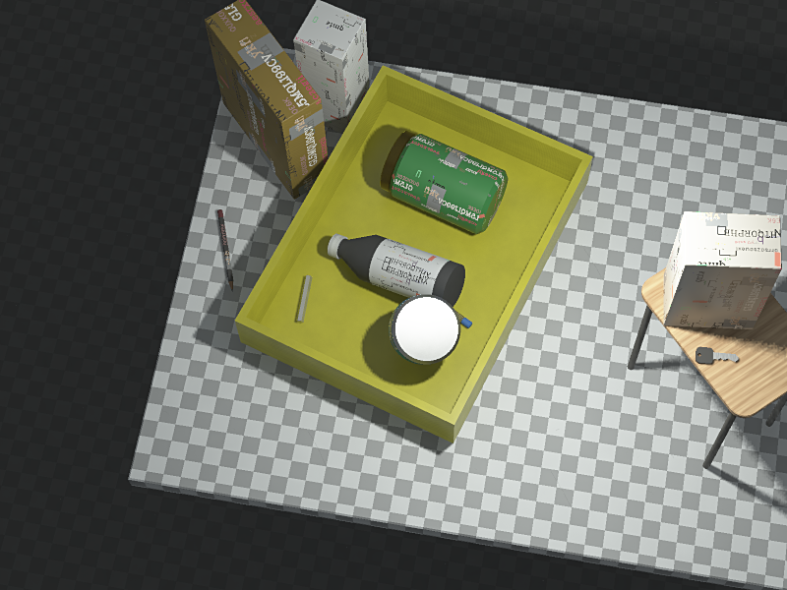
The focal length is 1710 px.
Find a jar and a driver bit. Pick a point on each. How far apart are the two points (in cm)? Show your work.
Jar: pixel (444, 181), depth ~ 215.5 cm
Driver bit: pixel (304, 299), depth ~ 218.0 cm
Gap across the image ~ 23.1 cm
Depth gap = 218.0 - 215.5 = 2.5 cm
Straight-line distance = sqrt(gap across the image**2 + depth gap**2) = sqrt(23.1**2 + 2.5**2) = 23.2 cm
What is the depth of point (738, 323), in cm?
189.4
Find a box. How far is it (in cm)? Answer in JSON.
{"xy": [721, 269], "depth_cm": 176.1}
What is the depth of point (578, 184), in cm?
216.8
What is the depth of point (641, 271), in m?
2.199
